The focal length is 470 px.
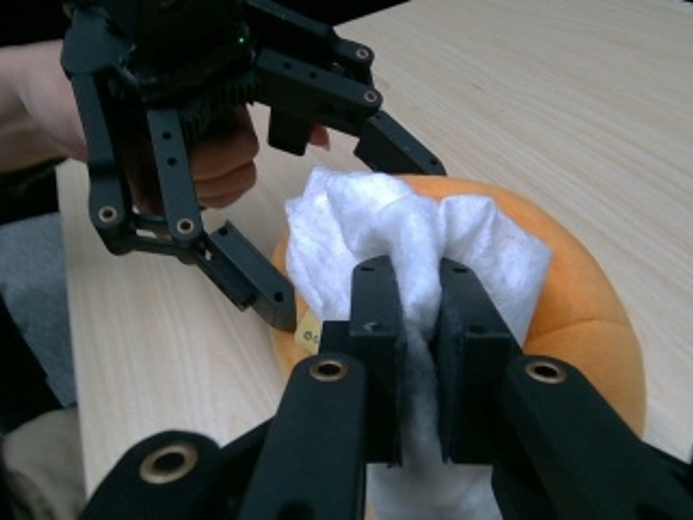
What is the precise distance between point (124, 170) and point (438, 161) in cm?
11.1

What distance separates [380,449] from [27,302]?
60.21 inches

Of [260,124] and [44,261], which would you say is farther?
[44,261]

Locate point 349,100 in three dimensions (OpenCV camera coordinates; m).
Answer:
(0.001, -0.061, 0.180)

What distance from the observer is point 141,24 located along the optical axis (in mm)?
158

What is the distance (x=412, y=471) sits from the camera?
0.084m

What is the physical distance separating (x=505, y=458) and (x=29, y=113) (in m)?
0.261

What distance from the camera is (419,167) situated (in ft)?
0.582

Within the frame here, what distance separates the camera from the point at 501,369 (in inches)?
2.82

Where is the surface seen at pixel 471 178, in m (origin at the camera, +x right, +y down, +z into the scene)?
(0.083, -0.054, 0.310)

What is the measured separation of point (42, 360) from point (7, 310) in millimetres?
868

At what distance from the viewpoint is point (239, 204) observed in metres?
0.332

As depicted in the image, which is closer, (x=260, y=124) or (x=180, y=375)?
(x=180, y=375)

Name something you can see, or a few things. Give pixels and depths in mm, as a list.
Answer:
- white wipe (412, 245): 97 mm

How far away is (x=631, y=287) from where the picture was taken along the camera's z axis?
0.760 ft

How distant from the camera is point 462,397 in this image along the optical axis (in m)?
0.074

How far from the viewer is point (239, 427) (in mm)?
214

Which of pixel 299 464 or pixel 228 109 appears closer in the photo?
pixel 299 464
